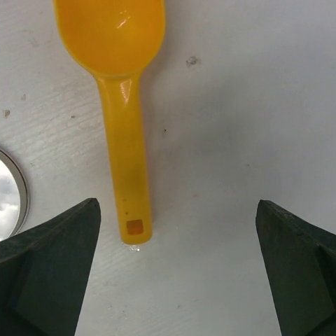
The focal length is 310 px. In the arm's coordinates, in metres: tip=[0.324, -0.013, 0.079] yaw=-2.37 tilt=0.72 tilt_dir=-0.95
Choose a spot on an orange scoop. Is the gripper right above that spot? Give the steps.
Orange scoop: pixel (126, 140)
Spot straight below the gripper: (164, 176)
Gap right in the picture ≈ -0.026 m
Gap up in the picture ≈ 0.028 m
Picture right, in the arm's axes = (cos(yaw), sin(yaw)) = (cos(-2.37), sin(-2.37)) = (-0.717, -0.697)
Picture up, in the arm's axes = (-sin(yaw), cos(yaw)) = (0.697, -0.717)
Move = gap right × picture right + gap up × picture up = -0.026 × (-0.717, -0.697) + 0.028 × (0.697, -0.717) = (0.038, -0.002) m
Target = tip + move = (0.324, -0.013) + (0.038, -0.002) = (0.362, -0.015) m
Length of the move = √(0.038² + (-0.002)²) = 0.038 m
Lined up (within 0.02 m)? 0.038 ≥ 0.02, so no
